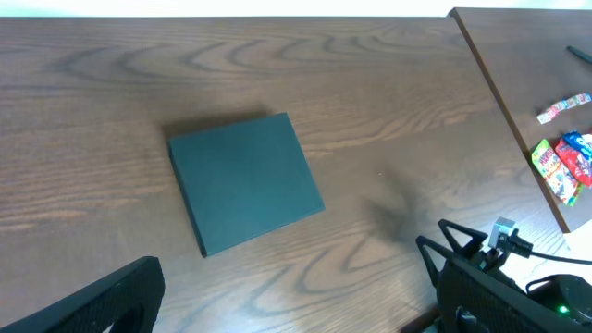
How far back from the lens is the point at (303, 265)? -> Roughly 546 mm from the viewpoint.
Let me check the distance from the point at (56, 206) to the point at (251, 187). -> About 283 mm.
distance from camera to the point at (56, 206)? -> Close to 435 mm.
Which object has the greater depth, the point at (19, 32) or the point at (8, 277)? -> Probably the point at (19, 32).
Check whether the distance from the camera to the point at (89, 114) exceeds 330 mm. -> Yes
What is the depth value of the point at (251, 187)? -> About 468 mm from the camera.
